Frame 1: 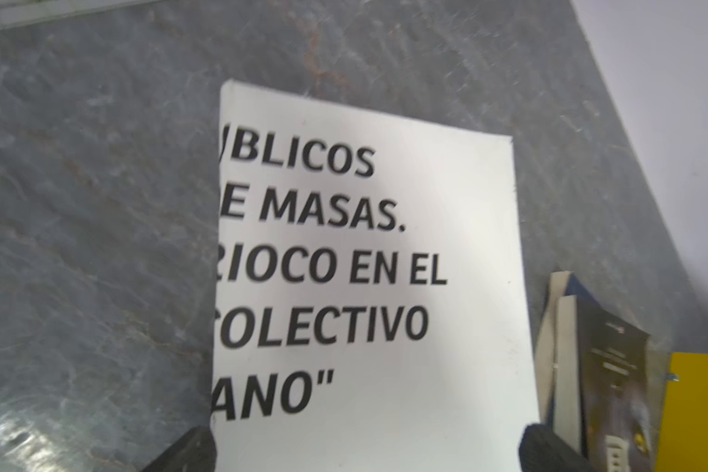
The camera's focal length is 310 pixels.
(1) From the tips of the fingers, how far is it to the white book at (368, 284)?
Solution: Around 113 millimetres
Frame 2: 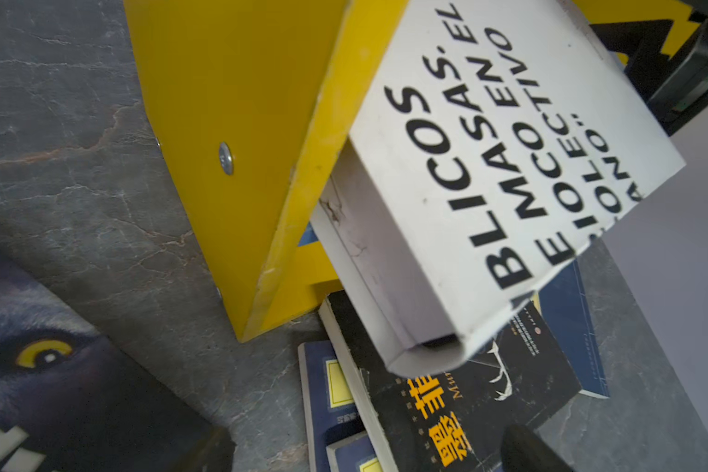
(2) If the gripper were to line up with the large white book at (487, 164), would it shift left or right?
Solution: Right
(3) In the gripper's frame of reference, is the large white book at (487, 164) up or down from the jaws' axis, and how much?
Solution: Up: 71 millimetres
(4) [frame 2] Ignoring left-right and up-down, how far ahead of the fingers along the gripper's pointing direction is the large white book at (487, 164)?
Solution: Around 43 millimetres
